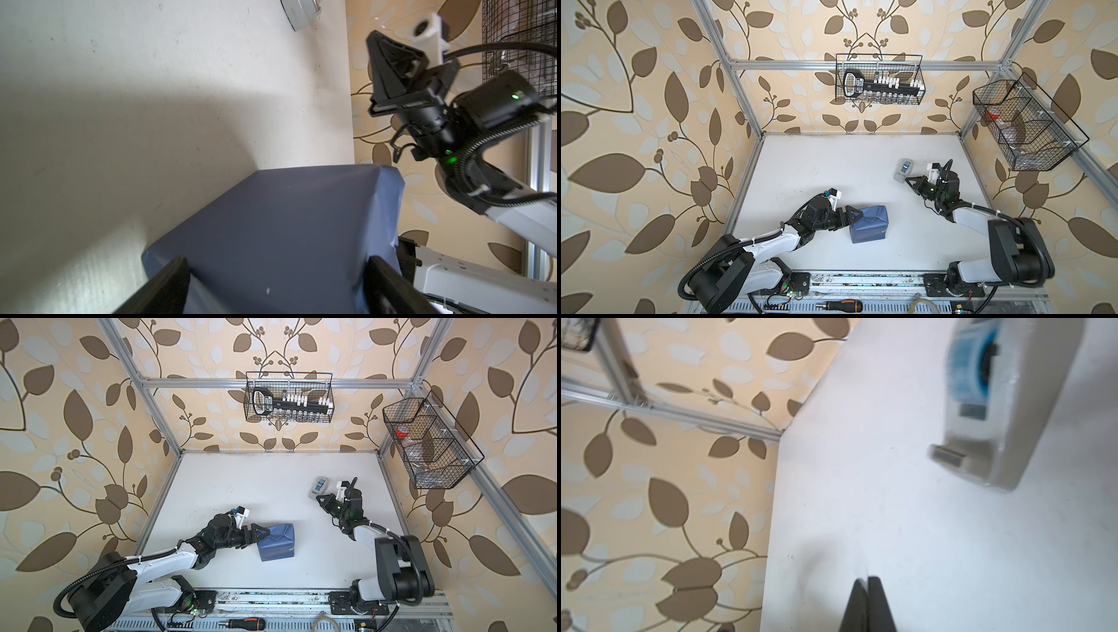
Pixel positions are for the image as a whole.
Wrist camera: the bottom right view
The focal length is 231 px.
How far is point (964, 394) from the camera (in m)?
0.145
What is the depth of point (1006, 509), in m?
0.155
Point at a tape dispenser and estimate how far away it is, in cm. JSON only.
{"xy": [1005, 381], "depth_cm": 12.9}
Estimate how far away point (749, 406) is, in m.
0.724
